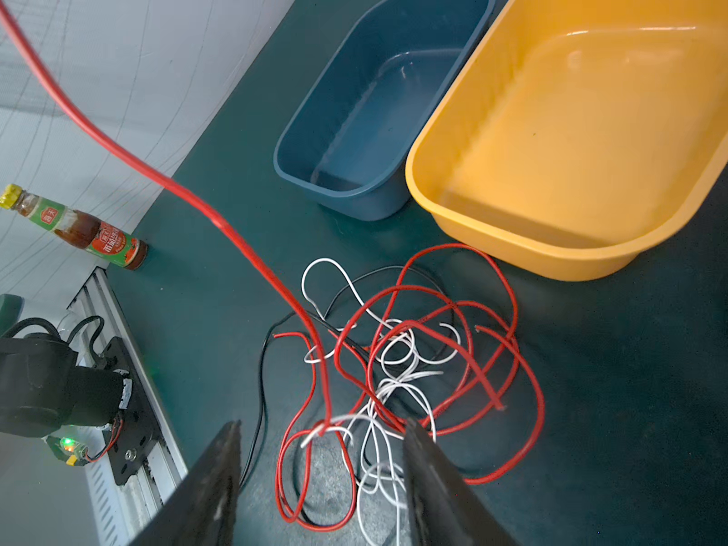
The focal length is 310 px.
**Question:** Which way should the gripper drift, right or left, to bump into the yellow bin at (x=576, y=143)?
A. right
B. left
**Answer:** A.

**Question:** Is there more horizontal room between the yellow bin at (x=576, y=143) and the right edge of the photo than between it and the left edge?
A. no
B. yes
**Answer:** A.

